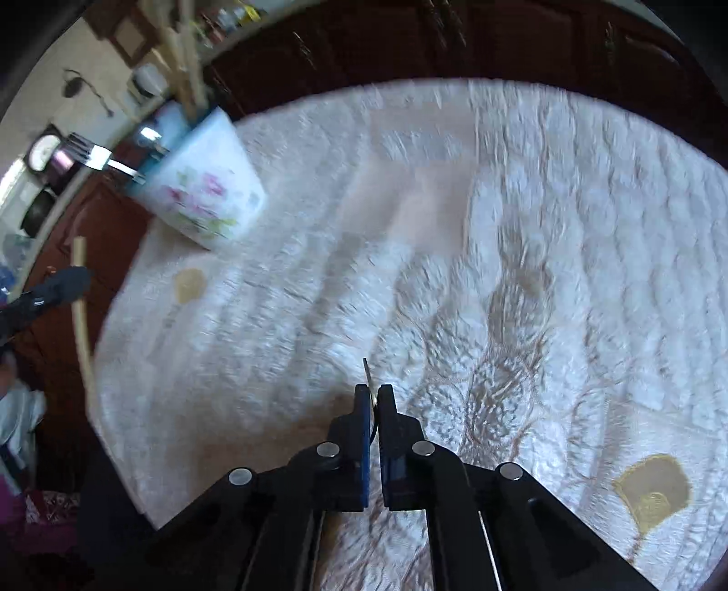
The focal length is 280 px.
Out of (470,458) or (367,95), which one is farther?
(367,95)

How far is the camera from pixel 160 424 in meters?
0.172

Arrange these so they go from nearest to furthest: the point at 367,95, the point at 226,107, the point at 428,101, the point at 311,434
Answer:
1. the point at 311,434
2. the point at 428,101
3. the point at 367,95
4. the point at 226,107

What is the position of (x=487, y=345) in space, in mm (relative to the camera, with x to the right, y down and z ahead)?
(60, 11, 128)

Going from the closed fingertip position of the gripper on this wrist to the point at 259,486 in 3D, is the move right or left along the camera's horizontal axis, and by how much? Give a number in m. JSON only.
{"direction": "left", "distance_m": 0.032}

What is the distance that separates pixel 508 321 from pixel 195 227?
0.256 metres

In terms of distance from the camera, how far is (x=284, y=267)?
0.196 m

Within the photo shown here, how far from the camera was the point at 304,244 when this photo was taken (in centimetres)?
19.9

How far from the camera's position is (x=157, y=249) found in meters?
0.299

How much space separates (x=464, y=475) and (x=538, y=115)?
0.235 m

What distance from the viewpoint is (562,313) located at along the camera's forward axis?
0.120 m

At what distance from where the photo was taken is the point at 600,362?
103mm

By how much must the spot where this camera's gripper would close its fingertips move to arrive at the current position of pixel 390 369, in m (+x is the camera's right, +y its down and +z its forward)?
(0.011, -0.013, 0.010)

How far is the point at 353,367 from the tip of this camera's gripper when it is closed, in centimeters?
2.3

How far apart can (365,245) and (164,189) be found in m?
0.169

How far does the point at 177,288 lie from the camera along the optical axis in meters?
0.239

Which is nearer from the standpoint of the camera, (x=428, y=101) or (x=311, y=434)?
(x=311, y=434)

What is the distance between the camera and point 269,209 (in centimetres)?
23.8

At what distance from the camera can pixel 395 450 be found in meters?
0.081

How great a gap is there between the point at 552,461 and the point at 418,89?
27.9 centimetres

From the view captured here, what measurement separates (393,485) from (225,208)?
0.244 meters

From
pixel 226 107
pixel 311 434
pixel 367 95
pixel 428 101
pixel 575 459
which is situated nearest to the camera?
pixel 575 459

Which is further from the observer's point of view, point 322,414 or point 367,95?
point 367,95

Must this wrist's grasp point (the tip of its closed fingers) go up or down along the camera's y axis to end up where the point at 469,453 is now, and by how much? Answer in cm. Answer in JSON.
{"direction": "down", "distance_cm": 2.2}

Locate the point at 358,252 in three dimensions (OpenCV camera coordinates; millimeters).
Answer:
(-5, -45, 178)

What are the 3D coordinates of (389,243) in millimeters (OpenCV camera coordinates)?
(15, -50, 173)

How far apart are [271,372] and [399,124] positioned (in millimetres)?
217
